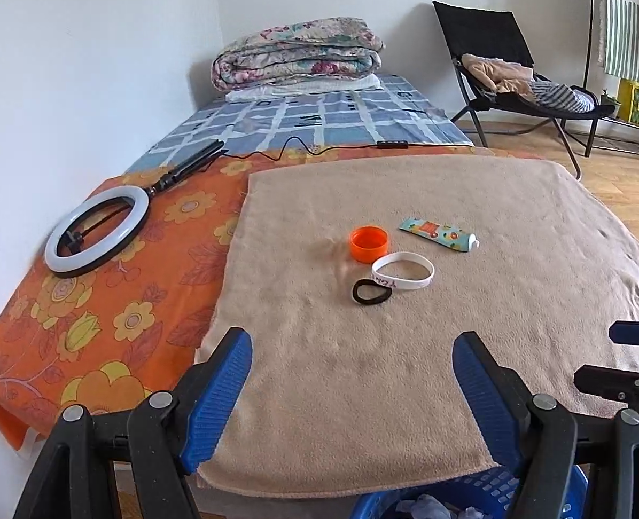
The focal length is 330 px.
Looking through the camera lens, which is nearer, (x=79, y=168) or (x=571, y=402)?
(x=571, y=402)

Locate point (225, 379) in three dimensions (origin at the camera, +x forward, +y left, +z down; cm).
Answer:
(9.1, 2.9, 3.6)

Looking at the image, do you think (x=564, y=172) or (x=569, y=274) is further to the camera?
(x=564, y=172)

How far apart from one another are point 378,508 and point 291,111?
1144 millimetres

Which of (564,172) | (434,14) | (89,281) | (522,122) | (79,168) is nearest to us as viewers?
(89,281)

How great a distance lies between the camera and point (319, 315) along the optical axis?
0.34 meters

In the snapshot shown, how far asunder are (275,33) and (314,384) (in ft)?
4.37

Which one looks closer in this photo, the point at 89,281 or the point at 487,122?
the point at 89,281

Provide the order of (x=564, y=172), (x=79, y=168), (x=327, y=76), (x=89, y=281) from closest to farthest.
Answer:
(x=89, y=281)
(x=564, y=172)
(x=79, y=168)
(x=327, y=76)

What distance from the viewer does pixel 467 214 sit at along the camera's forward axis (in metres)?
0.45

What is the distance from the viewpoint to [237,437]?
9.64 inches

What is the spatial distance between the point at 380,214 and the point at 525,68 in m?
1.41

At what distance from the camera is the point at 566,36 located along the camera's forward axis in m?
1.25

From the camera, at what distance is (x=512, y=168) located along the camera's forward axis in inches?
21.96

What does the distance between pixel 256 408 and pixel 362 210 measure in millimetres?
318

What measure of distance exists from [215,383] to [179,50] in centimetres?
147.5

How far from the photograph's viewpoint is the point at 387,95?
1175mm

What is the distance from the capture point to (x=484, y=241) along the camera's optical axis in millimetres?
403

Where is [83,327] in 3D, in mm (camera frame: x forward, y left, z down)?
(364, 329, 96)

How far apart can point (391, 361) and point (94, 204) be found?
0.67 meters

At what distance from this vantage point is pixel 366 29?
1.08 metres

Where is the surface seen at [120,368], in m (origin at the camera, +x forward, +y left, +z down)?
(0.314, 0.231, 0.125)

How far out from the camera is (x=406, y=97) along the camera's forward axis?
44.71 inches
